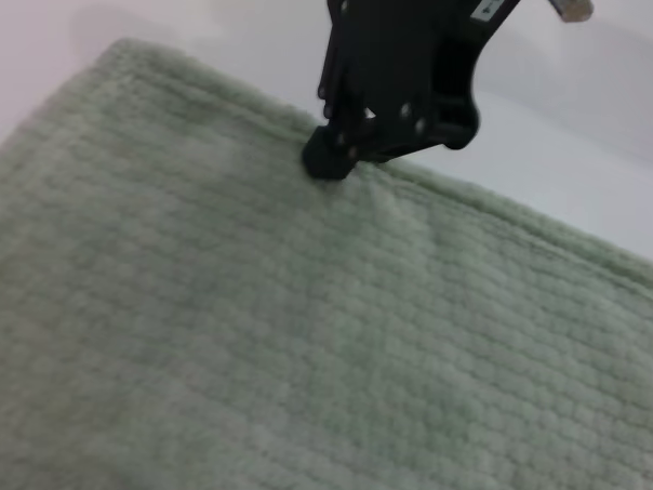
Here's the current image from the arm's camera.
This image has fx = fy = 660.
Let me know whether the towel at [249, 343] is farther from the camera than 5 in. yes
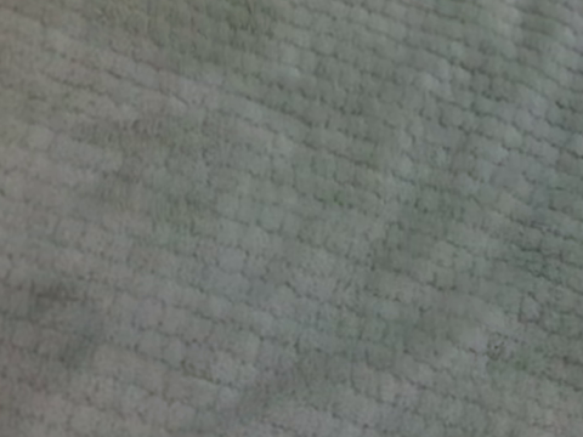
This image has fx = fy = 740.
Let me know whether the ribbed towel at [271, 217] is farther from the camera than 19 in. no
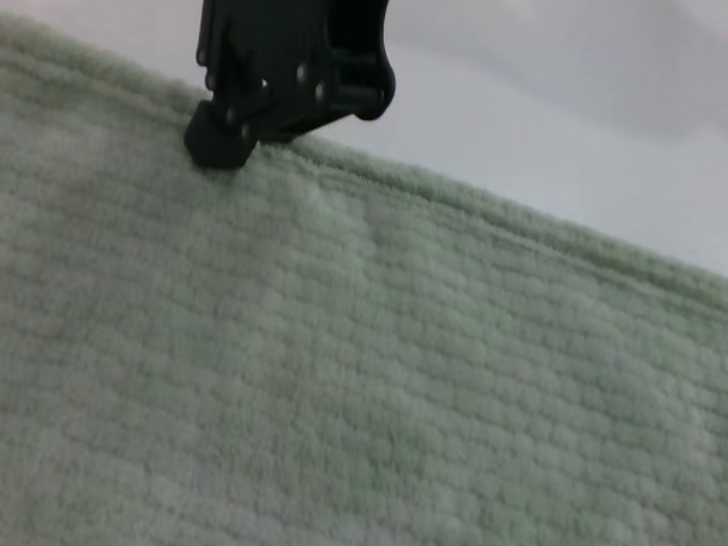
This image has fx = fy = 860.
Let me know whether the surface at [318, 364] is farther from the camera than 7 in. yes
